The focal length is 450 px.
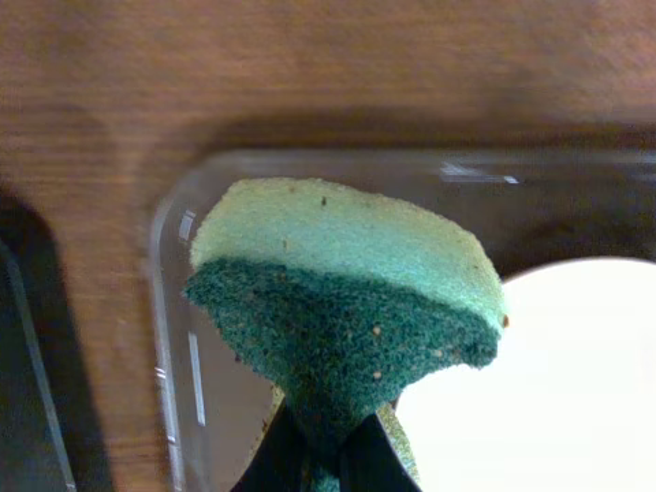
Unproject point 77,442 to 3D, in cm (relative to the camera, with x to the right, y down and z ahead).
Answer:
(-14.5, 11.4, 25.5)

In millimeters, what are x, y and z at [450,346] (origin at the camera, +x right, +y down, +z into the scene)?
(19, 15, 68)

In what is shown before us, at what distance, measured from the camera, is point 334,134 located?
0.209 meters

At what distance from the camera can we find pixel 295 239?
67 millimetres

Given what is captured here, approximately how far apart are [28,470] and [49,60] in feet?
0.760

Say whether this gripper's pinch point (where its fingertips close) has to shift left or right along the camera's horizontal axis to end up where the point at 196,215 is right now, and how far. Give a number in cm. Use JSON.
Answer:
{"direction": "left", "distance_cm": 6.4}

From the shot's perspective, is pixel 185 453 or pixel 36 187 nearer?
pixel 36 187

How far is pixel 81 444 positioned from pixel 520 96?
11.87 inches

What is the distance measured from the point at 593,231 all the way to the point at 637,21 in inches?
3.81

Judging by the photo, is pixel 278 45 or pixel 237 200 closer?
pixel 237 200

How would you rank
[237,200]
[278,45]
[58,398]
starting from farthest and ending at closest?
[58,398], [278,45], [237,200]

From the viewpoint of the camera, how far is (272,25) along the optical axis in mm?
197

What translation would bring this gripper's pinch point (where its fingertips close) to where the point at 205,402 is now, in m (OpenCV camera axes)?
(-0.068, 0.053, 0.152)

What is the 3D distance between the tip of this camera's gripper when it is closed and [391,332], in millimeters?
36

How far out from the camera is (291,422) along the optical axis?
0.238 ft

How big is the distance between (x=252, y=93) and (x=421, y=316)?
0.552 ft

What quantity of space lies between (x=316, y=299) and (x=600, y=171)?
0.202 m

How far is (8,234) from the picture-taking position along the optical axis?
223 mm

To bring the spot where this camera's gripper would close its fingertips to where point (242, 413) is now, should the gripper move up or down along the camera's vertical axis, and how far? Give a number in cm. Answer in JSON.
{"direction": "down", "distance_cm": 6.0}

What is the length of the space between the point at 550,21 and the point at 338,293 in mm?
195

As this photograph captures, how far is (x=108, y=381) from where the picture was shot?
24.5 cm

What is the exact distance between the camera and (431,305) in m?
0.065

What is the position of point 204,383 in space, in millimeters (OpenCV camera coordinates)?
(-68, 75, 244)

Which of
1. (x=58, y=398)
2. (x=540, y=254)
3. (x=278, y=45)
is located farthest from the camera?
(x=58, y=398)

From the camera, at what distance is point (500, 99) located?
20.5 cm

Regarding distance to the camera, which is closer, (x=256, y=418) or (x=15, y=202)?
(x=15, y=202)

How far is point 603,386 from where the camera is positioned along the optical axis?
23.9 centimetres
